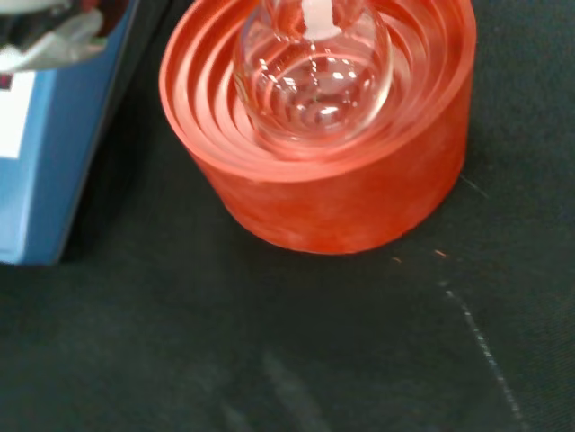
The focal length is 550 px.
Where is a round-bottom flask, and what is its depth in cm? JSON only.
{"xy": [312, 76], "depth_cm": 16.3}
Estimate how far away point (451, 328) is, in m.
0.163
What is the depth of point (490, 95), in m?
0.197
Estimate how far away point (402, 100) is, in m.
0.164
